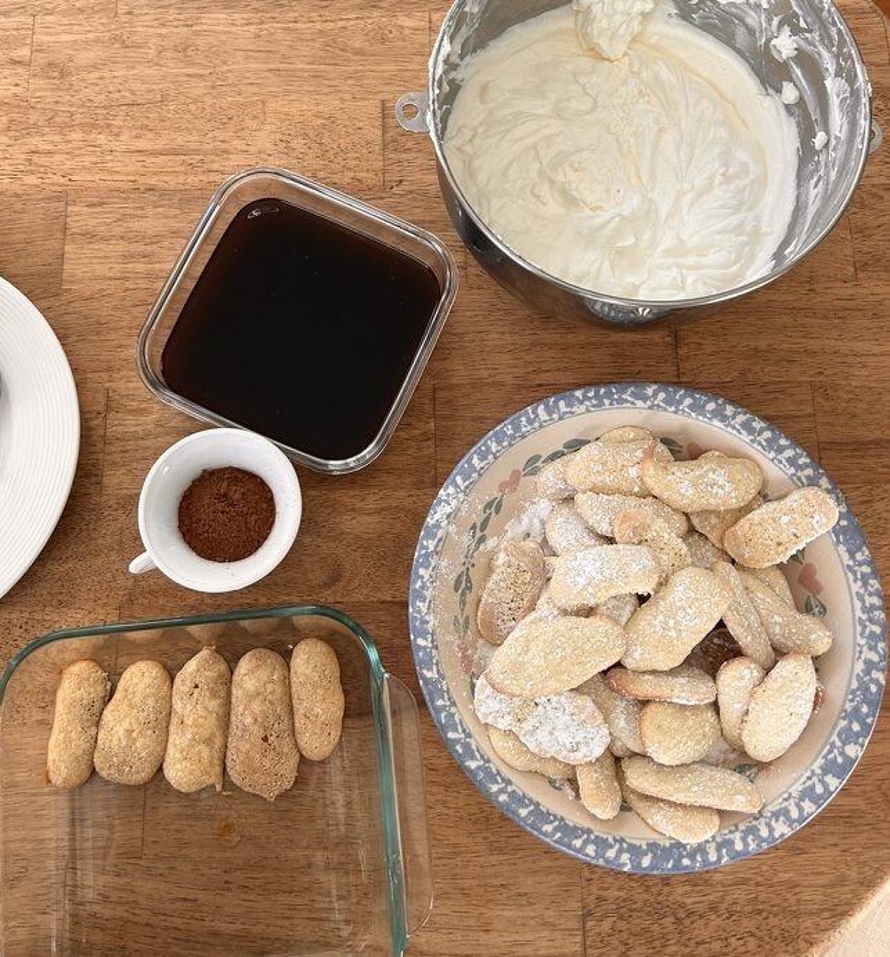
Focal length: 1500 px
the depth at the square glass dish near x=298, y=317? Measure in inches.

32.4in.

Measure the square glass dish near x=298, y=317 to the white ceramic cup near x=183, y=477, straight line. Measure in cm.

10.8cm.

